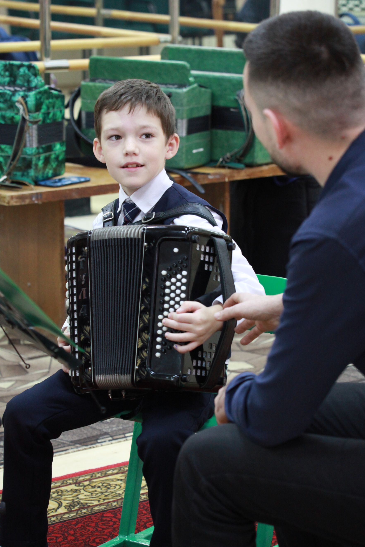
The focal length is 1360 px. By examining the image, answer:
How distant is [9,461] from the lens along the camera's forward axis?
2982 mm

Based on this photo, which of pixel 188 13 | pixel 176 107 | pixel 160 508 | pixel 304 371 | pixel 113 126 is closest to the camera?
pixel 304 371

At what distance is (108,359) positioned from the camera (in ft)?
9.51

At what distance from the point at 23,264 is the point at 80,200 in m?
3.49

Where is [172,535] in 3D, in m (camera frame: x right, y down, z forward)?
(-0.02, 0.45, 2.32)

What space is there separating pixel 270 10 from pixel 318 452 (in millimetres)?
6422

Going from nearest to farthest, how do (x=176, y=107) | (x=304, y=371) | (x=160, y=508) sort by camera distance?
(x=304, y=371) → (x=160, y=508) → (x=176, y=107)

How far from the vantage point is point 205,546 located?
222 cm

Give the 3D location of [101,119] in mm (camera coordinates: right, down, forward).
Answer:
(-196, -374, 3307)

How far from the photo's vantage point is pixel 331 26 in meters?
2.15

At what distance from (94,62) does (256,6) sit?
16.3 ft

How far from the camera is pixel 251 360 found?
545 centimetres

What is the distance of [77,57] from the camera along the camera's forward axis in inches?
603

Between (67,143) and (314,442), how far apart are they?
164 inches

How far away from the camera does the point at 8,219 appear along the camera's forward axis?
571 cm

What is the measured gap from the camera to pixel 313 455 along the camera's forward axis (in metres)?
2.16

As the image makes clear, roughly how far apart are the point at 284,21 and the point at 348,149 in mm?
233

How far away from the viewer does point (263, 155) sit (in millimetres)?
5923

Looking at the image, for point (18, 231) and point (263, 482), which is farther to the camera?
point (18, 231)

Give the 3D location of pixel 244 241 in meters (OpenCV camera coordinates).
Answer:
(0.28, -0.15, 6.28)

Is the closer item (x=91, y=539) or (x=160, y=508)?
(x=160, y=508)

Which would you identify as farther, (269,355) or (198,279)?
(198,279)

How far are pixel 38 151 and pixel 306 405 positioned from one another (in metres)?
3.29
